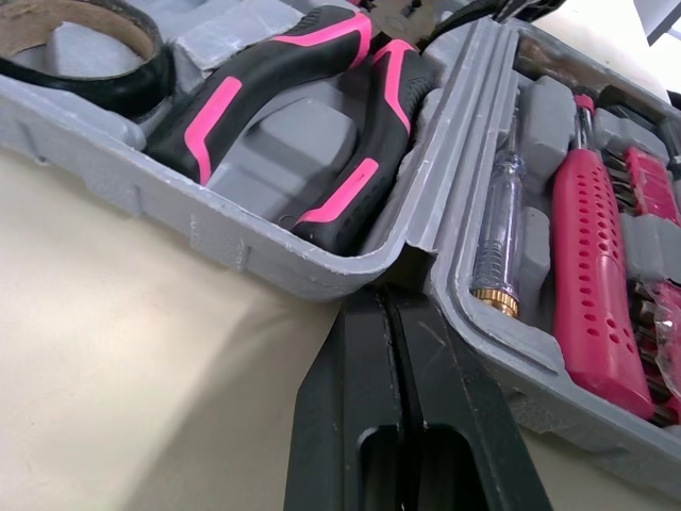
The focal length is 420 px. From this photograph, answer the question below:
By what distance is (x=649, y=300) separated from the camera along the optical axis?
0.370 ft

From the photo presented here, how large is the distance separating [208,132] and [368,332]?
53 mm

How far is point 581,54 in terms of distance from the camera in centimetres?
19.3

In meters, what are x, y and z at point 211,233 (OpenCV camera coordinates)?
(-0.025, -0.004, 0.081)

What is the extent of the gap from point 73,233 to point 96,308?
0.018 meters

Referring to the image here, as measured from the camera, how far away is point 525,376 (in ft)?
0.251

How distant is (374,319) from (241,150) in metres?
0.058

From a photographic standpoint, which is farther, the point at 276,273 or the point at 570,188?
the point at 570,188

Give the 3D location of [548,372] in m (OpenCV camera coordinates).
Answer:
(0.038, 0.022, 0.079)

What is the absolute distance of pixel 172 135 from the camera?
85 millimetres

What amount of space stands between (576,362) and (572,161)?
8.1cm

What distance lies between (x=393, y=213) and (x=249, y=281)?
0.116ft

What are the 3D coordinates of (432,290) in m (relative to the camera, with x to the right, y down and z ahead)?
(0.017, 0.006, 0.080)

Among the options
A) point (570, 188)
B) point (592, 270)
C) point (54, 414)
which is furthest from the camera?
point (570, 188)

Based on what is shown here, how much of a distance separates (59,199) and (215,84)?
4.3 centimetres

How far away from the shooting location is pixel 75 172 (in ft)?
0.277

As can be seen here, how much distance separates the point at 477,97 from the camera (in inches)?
5.32

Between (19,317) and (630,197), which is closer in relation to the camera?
(19,317)

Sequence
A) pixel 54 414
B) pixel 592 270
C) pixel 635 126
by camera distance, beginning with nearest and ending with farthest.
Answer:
pixel 54 414 → pixel 592 270 → pixel 635 126

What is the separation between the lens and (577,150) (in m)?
0.146

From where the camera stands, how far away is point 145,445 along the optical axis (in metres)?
0.072

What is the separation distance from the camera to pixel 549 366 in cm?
7.9

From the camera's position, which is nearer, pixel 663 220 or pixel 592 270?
pixel 592 270
